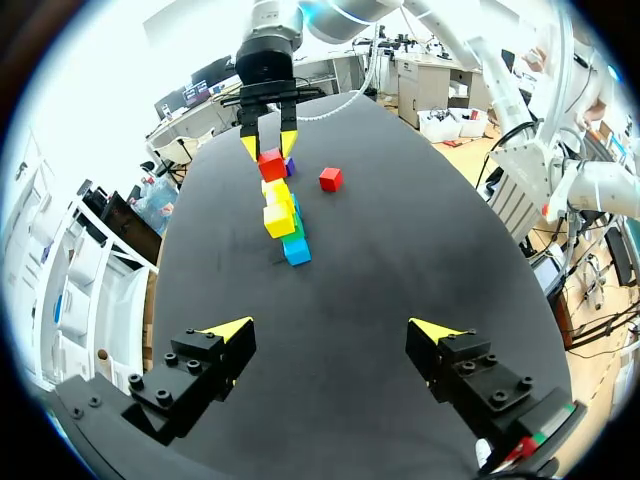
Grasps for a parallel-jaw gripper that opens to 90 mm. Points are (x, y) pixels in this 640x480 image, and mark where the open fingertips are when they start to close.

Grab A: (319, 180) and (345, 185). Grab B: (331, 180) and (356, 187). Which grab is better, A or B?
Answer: A

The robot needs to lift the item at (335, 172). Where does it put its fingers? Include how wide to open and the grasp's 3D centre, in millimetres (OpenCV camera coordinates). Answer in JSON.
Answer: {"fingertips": [[317, 176], [352, 181]], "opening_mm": 72, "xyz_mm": [9, -125, 388]}

